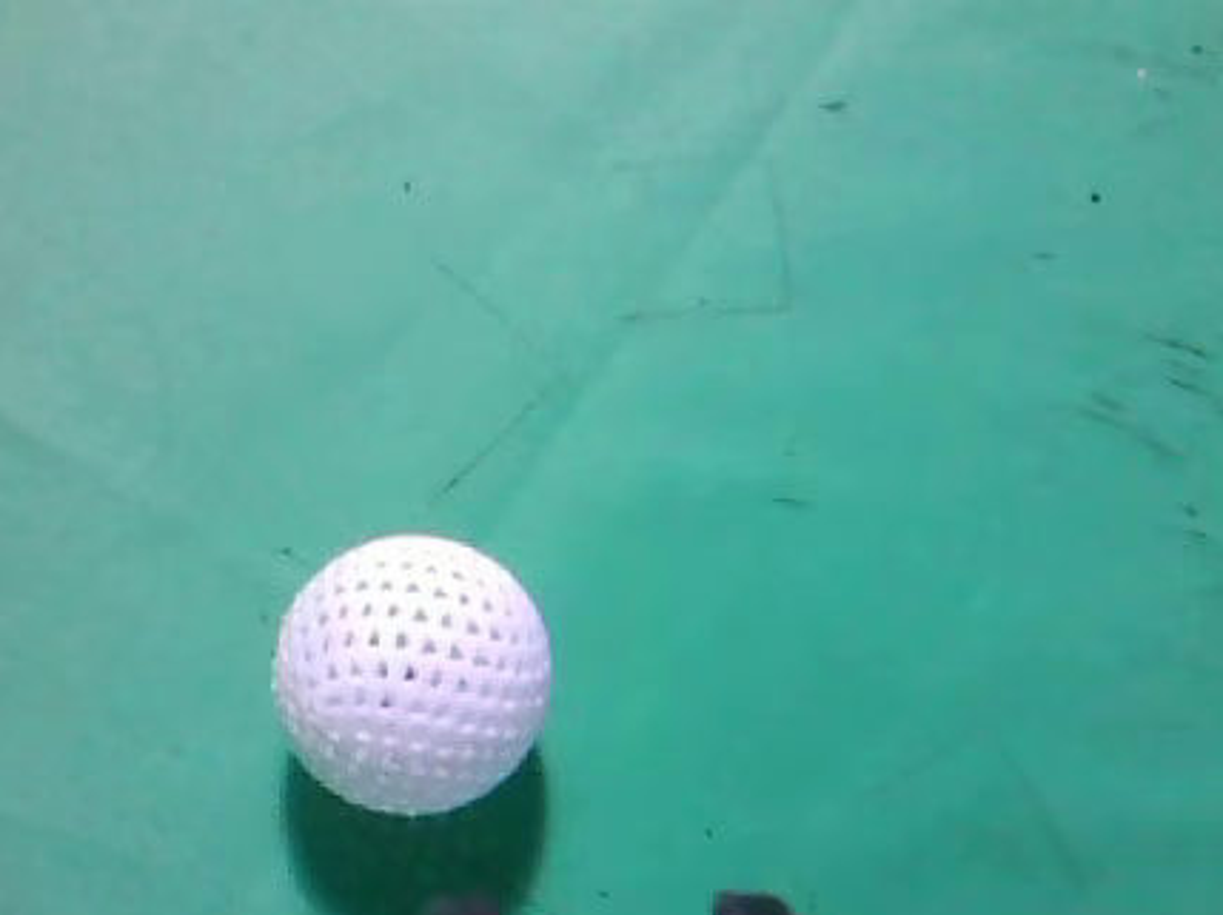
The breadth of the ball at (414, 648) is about 3.8 centimeters.
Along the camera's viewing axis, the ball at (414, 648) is 18.5 centimeters out.
